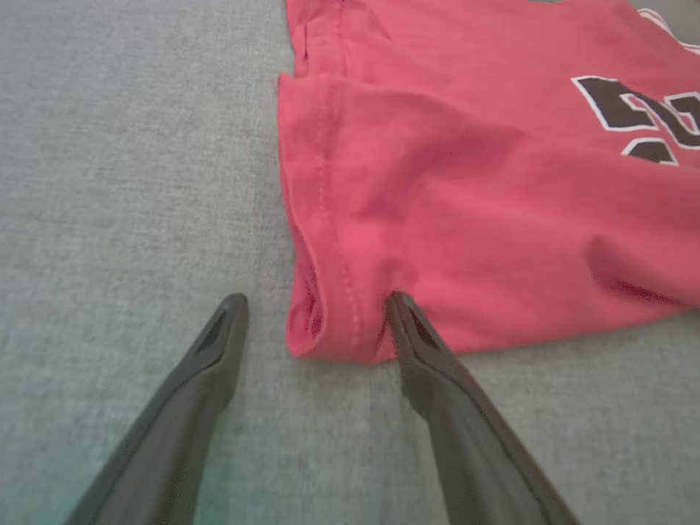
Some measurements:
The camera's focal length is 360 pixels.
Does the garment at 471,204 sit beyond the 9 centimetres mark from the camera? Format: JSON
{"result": true}
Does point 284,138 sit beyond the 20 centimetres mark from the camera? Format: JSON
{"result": false}
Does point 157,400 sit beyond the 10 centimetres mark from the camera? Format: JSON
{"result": false}
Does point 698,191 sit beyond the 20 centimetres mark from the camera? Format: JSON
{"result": false}
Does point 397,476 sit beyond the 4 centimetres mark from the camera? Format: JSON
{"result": true}
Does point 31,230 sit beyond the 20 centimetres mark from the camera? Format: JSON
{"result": false}
